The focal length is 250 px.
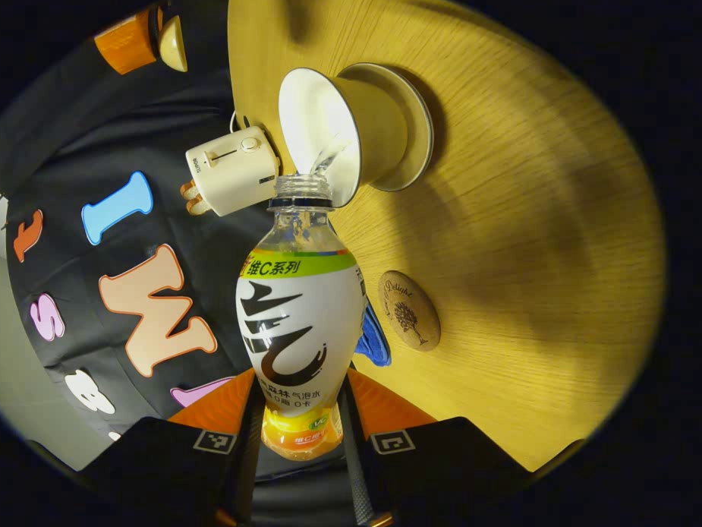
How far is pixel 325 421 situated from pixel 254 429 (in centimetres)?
4.5

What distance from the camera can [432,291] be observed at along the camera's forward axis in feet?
0.574

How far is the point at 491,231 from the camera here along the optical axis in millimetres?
106

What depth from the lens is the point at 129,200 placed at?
47.1 centimetres

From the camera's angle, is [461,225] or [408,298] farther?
[408,298]

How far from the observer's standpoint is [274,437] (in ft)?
0.330

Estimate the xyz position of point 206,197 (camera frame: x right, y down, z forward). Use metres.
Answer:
(-0.259, -0.142, 0.375)

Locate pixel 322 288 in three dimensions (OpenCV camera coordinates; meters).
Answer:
(-0.010, 0.010, 0.083)

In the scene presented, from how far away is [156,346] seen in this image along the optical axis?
0.522 meters

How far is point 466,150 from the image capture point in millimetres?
93

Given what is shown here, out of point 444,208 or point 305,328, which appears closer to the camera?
point 305,328

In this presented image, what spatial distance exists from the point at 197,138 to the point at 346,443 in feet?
2.728

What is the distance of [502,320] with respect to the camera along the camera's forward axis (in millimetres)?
120

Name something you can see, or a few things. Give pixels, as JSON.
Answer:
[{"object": "coaster", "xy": [409, 310]}, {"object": "teacup", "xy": [342, 134]}, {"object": "water bottle", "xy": [301, 327]}]

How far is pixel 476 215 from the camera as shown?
10.9cm

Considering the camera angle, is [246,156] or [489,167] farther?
[246,156]

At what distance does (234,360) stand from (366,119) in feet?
2.480

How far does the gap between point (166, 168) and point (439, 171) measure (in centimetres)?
73.7
